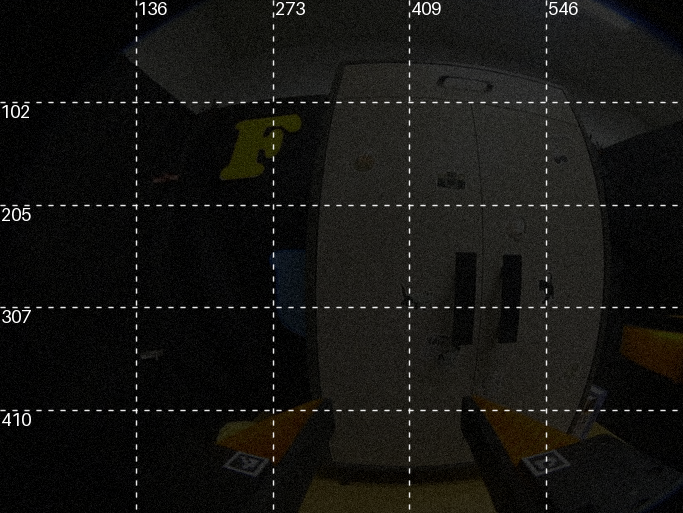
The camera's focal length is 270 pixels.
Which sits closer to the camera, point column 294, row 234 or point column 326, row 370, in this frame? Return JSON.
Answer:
{"value": "point column 326, row 370"}
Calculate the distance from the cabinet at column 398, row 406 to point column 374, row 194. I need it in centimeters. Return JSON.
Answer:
{"value_cm": 40.7}
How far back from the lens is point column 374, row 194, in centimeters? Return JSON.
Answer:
{"value_cm": 41.0}
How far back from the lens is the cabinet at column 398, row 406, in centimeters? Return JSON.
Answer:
{"value_cm": 38.0}
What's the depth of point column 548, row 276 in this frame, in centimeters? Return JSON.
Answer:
{"value_cm": 34.1}
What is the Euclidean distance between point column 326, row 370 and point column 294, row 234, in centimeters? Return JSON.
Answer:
{"value_cm": 60.0}
